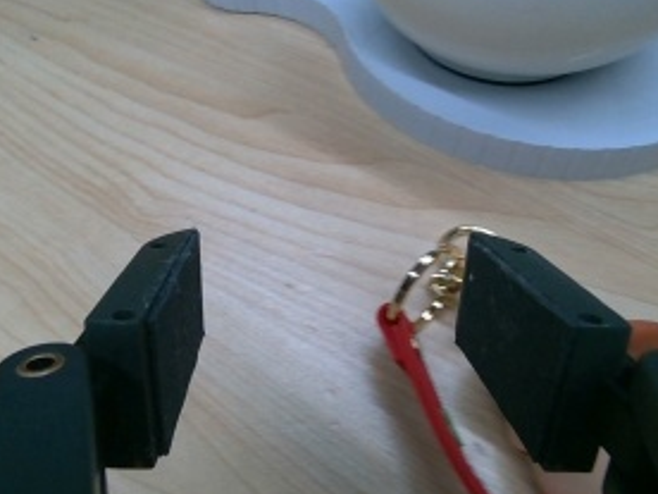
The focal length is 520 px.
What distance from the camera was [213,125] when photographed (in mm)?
211

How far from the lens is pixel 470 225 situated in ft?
0.599

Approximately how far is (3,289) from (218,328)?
0.073 metres

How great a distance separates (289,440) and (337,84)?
0.505 feet

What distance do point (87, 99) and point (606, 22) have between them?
0.646 feet

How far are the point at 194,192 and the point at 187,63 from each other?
0.268 feet

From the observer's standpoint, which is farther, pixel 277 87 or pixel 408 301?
pixel 277 87

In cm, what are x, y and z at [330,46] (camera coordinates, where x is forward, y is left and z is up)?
(24.6, 0.0, 9.5)

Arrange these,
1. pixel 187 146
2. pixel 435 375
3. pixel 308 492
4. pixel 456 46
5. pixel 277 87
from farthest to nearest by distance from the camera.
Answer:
pixel 277 87
pixel 187 146
pixel 456 46
pixel 435 375
pixel 308 492

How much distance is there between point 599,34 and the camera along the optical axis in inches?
6.52

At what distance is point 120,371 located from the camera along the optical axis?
67mm

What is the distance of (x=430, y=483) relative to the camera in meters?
0.133

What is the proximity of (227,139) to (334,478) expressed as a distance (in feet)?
0.437

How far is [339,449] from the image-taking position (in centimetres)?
13.7

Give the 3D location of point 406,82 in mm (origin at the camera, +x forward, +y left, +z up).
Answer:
(209, -30, 65)

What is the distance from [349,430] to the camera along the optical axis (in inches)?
5.52

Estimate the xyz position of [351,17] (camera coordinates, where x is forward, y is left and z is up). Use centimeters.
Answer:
(23.6, -1.0, 10.3)

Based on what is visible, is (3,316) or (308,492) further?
(3,316)

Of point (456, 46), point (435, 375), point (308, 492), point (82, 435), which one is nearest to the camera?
point (82, 435)

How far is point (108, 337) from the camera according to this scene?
0.066 m

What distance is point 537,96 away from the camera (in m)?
0.207

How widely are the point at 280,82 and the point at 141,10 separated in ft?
0.316

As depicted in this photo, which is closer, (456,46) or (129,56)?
(456,46)
